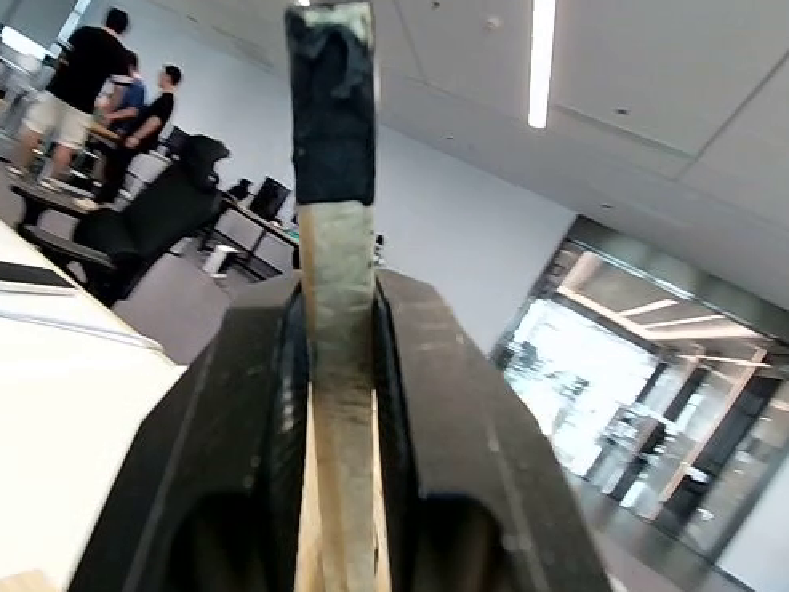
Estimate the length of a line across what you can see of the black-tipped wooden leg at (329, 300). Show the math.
Real size ≈ 1.2 cm
Edge pixels: (304, 301), (372, 299)
Apparent size = √((372 − 304)² + (301 − 299)²) = 68 px
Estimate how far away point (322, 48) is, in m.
0.07
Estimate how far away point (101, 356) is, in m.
0.65
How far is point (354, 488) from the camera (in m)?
0.09
